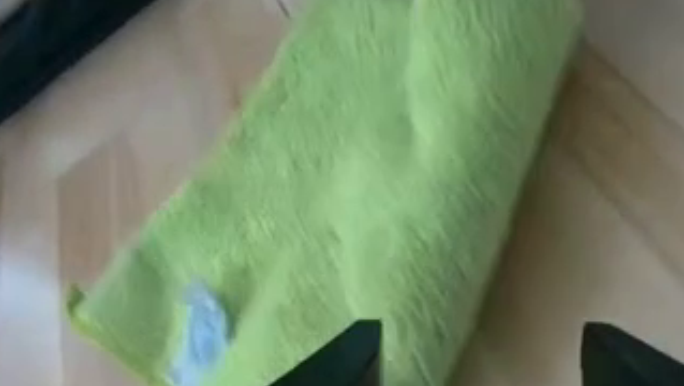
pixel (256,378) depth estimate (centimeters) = 16.9
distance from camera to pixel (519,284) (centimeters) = 16.0
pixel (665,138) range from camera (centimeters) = 15.6
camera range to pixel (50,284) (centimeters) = 27.0
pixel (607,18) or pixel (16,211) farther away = pixel (16,211)
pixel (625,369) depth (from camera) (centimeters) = 8.2
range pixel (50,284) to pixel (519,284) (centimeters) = 18.6
